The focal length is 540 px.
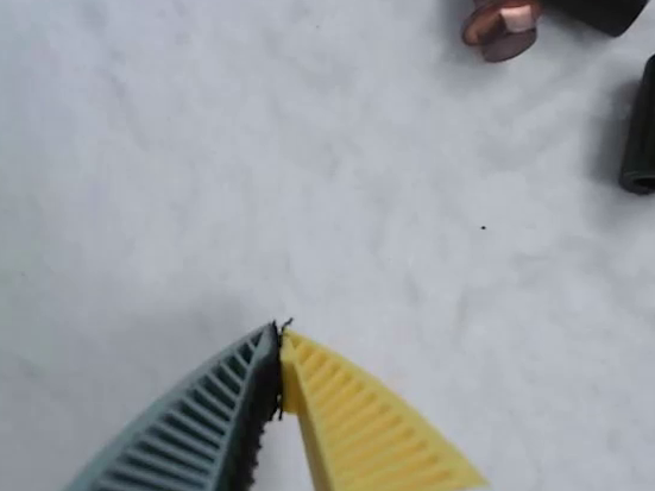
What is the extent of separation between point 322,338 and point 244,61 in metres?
0.08

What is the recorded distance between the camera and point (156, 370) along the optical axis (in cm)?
13.9

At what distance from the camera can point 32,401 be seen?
138 mm

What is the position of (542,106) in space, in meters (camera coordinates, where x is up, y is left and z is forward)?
(0.038, -0.059, 0.148)

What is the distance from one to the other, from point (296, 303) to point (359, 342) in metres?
0.02

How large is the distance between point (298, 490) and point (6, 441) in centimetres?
7.6

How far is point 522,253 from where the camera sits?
0.466 ft

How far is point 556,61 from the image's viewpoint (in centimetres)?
15.0

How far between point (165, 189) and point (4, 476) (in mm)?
84

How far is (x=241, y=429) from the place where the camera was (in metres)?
0.10

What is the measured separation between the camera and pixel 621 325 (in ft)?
0.45

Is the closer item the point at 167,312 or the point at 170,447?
the point at 170,447

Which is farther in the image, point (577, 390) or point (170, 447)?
point (577, 390)

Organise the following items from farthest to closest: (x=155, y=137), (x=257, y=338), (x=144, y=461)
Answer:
1. (x=155, y=137)
2. (x=257, y=338)
3. (x=144, y=461)

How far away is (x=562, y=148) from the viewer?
0.15 m

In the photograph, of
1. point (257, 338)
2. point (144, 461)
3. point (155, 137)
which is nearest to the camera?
point (144, 461)

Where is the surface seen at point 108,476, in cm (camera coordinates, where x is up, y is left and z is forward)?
(-3.6, 3.4, 8.4)

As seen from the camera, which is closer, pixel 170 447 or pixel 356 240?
pixel 170 447

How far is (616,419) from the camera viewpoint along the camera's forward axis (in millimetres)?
135

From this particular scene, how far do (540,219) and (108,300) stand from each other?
0.382ft

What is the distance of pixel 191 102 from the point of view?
15.1cm

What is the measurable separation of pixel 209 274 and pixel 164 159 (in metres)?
0.04

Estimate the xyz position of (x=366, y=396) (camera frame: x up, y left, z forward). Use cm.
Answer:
(-3.0, -0.8, 10.6)
